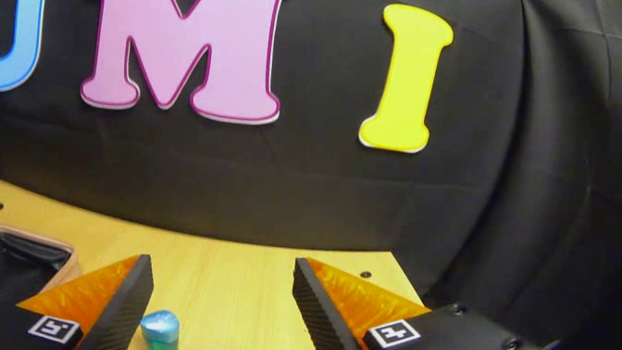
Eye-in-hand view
The blue tube at column 161, row 337 has a depth from the camera of 24.3 centimetres.
The wooden table at column 221, row 307 has a depth from the camera of 45.6 centimetres.
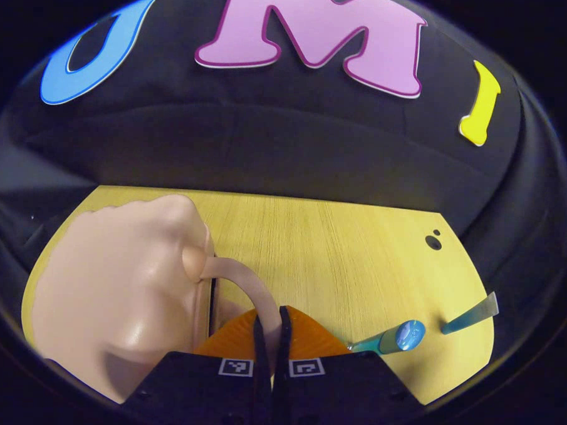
The capped blue bottle at column 393, row 338 has a depth from the camera of 13.0 centimetres.
The point at column 344, row 241 has a depth from the camera of 38.8 centimetres.
